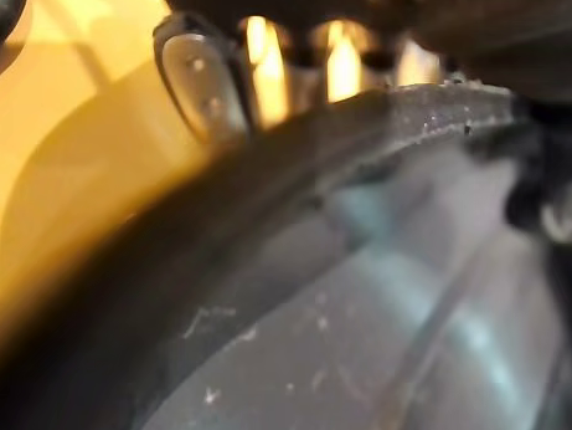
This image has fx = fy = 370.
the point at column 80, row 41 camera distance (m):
0.17
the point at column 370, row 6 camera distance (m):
0.07
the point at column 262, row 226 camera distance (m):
0.07
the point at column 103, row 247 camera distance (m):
0.08
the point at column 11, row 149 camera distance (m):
0.11
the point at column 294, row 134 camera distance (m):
0.07
